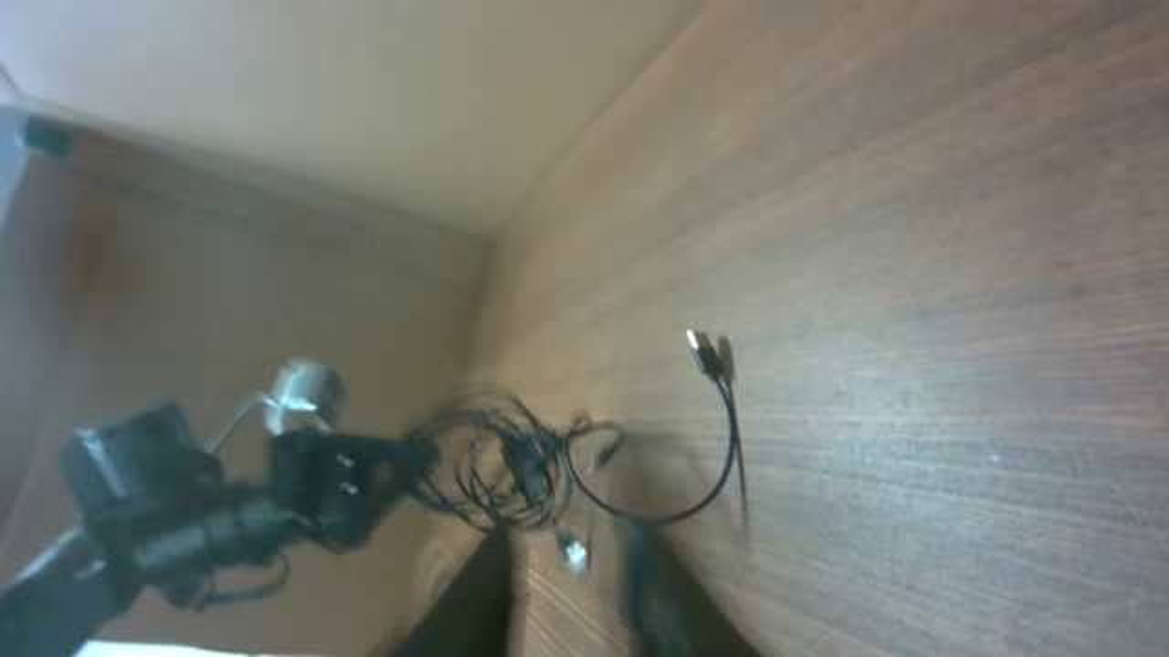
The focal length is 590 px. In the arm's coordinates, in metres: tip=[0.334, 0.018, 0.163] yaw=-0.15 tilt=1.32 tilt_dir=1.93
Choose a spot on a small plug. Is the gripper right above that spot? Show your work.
Small plug: pixel (707, 358)
Going straight down, the gripper lands at: (1146, 620)
Offset right in the image ≈ -0.172 m
Offset up in the image ≈ 0.172 m
Image right, in the arm's axes = (cos(yaw), sin(yaw)) = (cos(-0.15), sin(-0.15)) = (0.989, -0.149)
Image up, in the arm's axes = (-sin(yaw), cos(yaw)) = (0.149, 0.989)
Move = offset right * image right + offset up * image up = -0.172 * (0.989, -0.149) + 0.172 * (0.149, 0.989) = (-0.144, 0.196) m
Target = tip + move = (0.334, 0.018) + (-0.144, 0.196) = (0.190, 0.214) m
Length of the move = sqrt((-0.144)^2 + 0.196^2) = 0.243 m
Lined up (within 0.02 m)? 0.243 >= 0.02, so no
